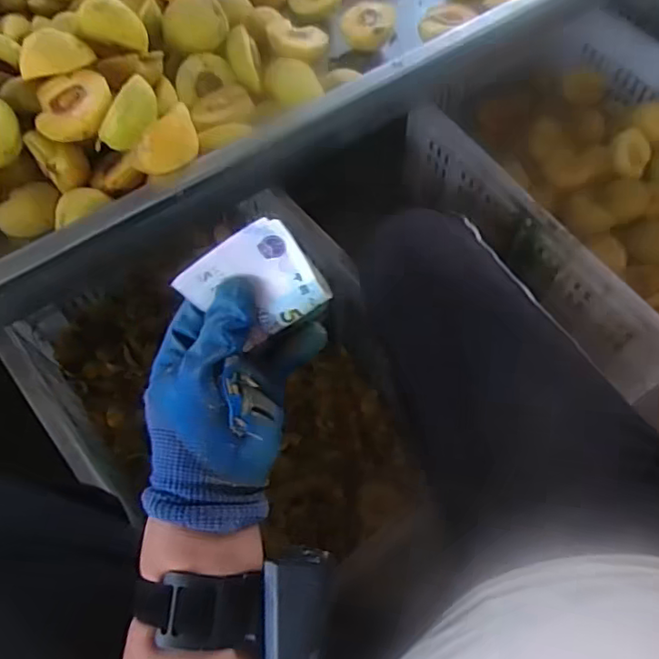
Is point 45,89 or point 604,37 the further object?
point 604,37

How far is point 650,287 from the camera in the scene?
0.731 meters

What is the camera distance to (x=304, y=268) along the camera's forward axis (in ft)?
1.036

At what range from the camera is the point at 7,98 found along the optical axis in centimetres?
52.5

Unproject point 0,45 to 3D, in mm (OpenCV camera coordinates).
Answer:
(-305, -263, 548)

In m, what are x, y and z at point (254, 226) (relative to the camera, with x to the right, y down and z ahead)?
(-0.039, -0.054, 0.302)

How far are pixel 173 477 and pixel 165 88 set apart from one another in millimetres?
404

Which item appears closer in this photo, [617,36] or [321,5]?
[321,5]

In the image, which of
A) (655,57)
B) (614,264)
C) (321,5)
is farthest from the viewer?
(655,57)

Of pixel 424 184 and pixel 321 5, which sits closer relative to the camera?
pixel 321 5

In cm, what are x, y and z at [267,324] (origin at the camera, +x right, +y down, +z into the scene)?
(-3.6, -0.2, 33.5)

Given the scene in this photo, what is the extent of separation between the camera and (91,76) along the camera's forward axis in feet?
1.656

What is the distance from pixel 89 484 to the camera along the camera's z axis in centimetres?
55.4

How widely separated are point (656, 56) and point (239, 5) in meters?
0.608

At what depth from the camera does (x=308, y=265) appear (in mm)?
315

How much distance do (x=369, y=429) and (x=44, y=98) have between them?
1.783 feet

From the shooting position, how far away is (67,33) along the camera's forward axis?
0.504m

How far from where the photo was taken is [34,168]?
1.726 ft

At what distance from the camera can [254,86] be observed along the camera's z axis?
585 millimetres

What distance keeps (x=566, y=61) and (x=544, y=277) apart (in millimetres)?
412

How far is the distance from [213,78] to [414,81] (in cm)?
26.6

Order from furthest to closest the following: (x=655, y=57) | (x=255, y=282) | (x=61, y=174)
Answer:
1. (x=655, y=57)
2. (x=61, y=174)
3. (x=255, y=282)

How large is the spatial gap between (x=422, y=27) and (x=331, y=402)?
473 mm
